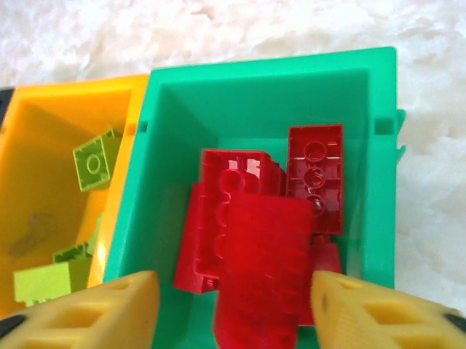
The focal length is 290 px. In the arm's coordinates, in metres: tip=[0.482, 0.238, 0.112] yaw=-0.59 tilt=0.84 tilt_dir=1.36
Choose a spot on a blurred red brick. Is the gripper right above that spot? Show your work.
Blurred red brick: pixel (262, 269)
Where the gripper would land: (255, 282)
Error right in the picture ≈ 0.003 m
Error up in the picture ≈ 0.006 m
Picture right, in the arm's axes = (cos(yaw), sin(yaw)) = (cos(-0.59), sin(-0.59)) = (0.831, -0.556)
Picture up, in the arm's axes = (-sin(yaw), cos(yaw)) = (0.556, 0.831)
Move = error right × picture right + error up × picture up = 0.003 × (0.831, -0.556) + 0.006 × (0.556, 0.831) = (0.006, 0.003) m
Target = tip + move = (0.482, 0.238) + (0.006, 0.003) = (0.488, 0.241) m
Length of the move = √(0.006² + 0.003²) = 0.007 m
Lined up (within 0.02 m)? 0.007 < 0.02, so yes
